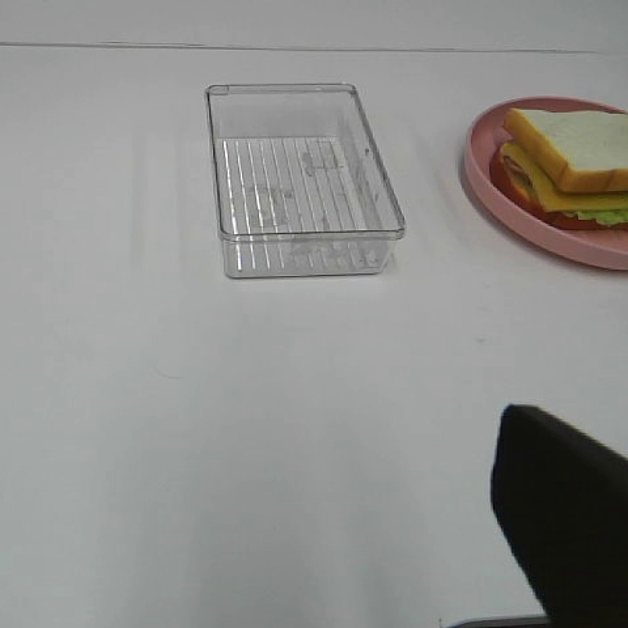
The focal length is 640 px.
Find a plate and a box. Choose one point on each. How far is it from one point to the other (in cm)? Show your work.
Plate: pixel (484, 178), depth ≈ 53.2 cm
Box: pixel (302, 178), depth ≈ 56.1 cm
Difference across the image ≈ 14.6 cm
Depth difference = 56.1 - 53.2 = 2.9 cm
Straight-line distance = sqrt(difference across the image^2 + depth difference^2) = sqrt(14.6^2 + 2.9^2) = 14.9 cm
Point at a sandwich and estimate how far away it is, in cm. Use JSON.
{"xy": [588, 166], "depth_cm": 49.4}
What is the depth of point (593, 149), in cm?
51.2
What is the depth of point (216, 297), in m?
0.467
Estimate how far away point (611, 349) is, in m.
0.455
